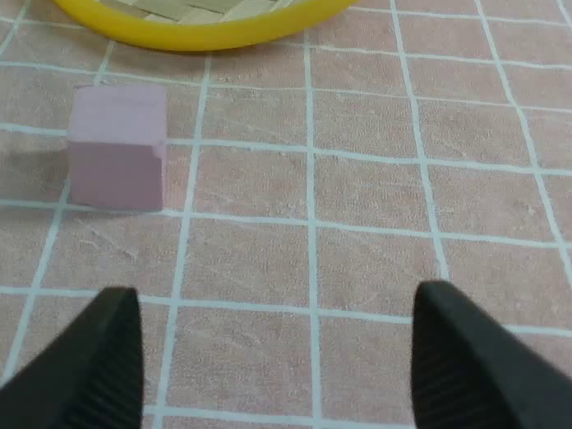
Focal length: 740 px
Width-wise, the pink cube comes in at 3.4 cm.
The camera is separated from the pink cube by 27.4 cm.
